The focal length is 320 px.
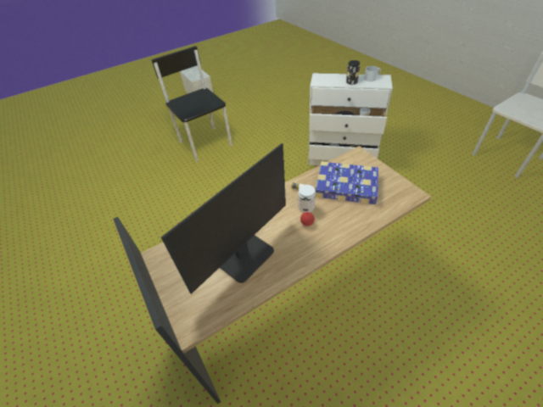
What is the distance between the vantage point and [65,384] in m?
1.805

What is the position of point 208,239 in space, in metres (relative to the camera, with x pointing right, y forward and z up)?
(-0.221, 1.123, -0.126)

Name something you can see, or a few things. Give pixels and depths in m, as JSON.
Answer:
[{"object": "box", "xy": [348, 182], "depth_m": 1.598}, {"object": "jar", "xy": [306, 198], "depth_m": 1.474}, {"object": "monitor", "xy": [230, 225], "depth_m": 1.192}]

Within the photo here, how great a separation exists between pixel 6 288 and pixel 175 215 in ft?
4.071

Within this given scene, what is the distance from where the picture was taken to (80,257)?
2.401 metres

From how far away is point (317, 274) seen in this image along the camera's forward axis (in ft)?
7.143

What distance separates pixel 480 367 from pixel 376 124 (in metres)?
1.647

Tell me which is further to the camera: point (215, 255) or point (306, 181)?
point (306, 181)

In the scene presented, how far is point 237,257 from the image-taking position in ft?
4.565

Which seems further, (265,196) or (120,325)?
(120,325)

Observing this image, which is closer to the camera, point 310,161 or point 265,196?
point 265,196

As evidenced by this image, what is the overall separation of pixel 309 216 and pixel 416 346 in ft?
3.478

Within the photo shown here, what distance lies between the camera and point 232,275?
1.330 metres

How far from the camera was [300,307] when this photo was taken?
6.645 ft

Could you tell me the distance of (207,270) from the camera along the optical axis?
3.969ft

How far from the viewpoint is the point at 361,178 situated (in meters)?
1.612

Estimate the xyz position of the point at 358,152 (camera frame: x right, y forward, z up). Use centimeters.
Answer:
(49.8, 183.9, 29.4)

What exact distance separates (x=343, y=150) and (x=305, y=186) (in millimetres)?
1258
